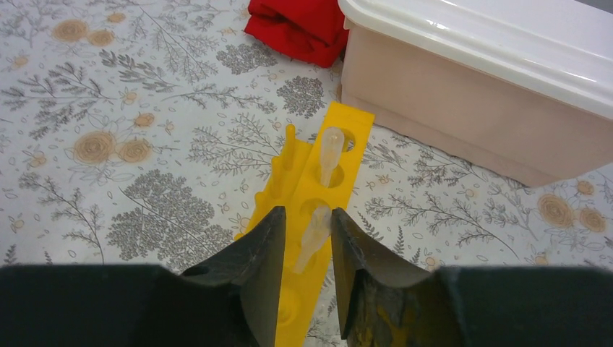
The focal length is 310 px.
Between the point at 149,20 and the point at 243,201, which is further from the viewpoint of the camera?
the point at 149,20

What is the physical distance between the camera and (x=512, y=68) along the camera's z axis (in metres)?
0.216

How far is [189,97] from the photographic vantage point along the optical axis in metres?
0.358

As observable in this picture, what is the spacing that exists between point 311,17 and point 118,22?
253mm

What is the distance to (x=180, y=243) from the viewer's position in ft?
0.940

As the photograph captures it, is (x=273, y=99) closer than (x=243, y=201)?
No

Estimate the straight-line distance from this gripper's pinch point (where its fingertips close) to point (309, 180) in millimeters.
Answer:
79

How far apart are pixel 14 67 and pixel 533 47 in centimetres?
51.5

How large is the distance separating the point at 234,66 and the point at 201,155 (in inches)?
5.06

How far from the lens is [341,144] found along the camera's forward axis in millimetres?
167

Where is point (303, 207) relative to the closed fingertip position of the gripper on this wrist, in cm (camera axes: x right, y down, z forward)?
(-0.3, 0.3, 7.0)

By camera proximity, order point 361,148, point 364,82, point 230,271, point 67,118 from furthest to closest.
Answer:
1. point 67,118
2. point 364,82
3. point 361,148
4. point 230,271

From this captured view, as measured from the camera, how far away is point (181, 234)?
11.43 inches

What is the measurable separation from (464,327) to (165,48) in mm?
444

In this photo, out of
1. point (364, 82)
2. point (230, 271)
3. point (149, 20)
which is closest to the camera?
point (230, 271)

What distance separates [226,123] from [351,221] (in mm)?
263

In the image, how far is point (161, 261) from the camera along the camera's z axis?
0.913ft

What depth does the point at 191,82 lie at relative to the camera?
36.8 cm

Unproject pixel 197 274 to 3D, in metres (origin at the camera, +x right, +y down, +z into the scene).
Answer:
(-0.026, 0.022, 0.071)

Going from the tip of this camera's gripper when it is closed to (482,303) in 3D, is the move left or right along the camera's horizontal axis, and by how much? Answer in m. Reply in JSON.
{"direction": "right", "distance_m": 0.018}

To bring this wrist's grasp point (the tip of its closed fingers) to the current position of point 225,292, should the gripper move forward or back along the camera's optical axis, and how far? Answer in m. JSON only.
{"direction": "back", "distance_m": 0.101}

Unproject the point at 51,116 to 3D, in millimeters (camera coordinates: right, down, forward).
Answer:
(-277, -66, 332)

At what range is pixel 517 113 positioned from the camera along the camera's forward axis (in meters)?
0.256

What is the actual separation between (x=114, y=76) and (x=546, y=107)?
17.07 inches

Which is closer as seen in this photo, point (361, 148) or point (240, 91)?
point (361, 148)

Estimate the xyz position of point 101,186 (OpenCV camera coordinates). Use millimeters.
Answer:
(-203, 9, 303)

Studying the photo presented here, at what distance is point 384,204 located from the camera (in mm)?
323
